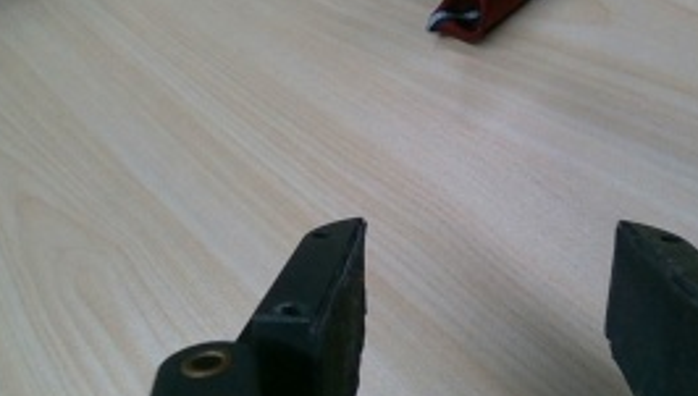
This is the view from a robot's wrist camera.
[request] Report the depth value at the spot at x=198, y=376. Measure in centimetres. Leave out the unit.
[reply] 6.7
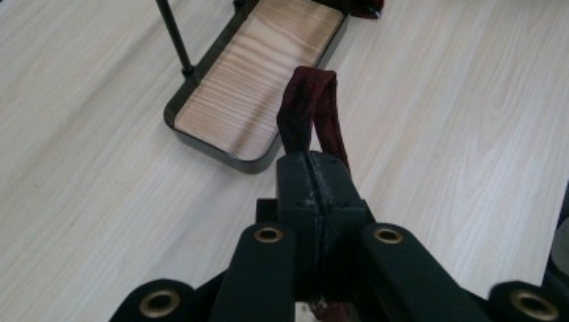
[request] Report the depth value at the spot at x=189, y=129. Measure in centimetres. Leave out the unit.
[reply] 30.1
